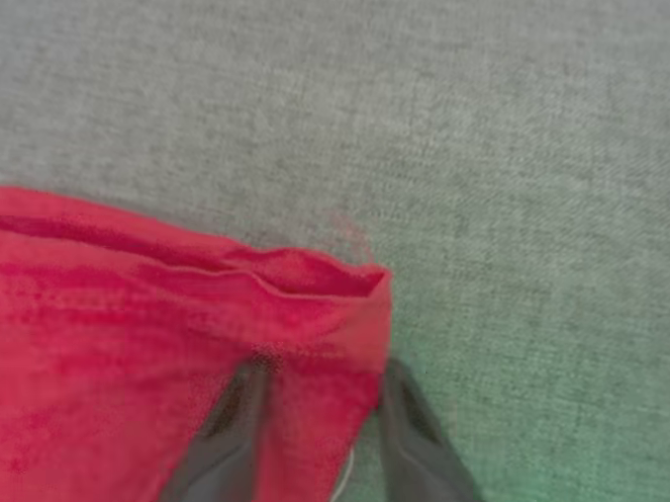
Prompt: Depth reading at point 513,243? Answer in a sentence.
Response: Point 513,243 lies at roughly 12 centimetres from the camera.

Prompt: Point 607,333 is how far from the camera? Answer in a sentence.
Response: From the look of it, point 607,333 is 12 centimetres from the camera.

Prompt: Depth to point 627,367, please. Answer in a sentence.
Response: The depth of point 627,367 is 12 centimetres.

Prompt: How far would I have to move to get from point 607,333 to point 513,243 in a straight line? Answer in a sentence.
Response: In the real scene, point 607,333 and point 513,243 are separated by 3 centimetres, point to point.

